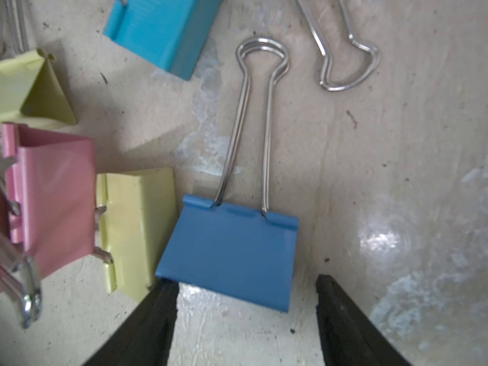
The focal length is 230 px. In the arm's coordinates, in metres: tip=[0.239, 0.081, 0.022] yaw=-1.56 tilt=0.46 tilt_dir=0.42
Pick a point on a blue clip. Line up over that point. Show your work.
Blue clip: pixel (231, 247)
Where the gripper would land: (253, 275)
Gap right in the image ≈ -0.006 m
Gap up in the image ≈ 0.018 m
Image right, in the arm's axes = (cos(yaw), sin(yaw)) = (cos(-1.56), sin(-1.56)) = (0.011, -1.000)
Image up, in the arm's axes = (-sin(yaw), cos(yaw)) = (1.000, 0.011)
Move = gap right · image right + gap up · image up = -0.006 · (0.011, -1.000) + 0.018 · (1.000, 0.011) = (0.018, 0.006) m
Target = tip + move = (0.239, 0.081) + (0.018, 0.006) = (0.257, 0.087) m
Distance to move = √(0.018² + 0.006²) = 0.019 m
Lined up before the move (within 0.02 m)? 0.019 < 0.02, so yes
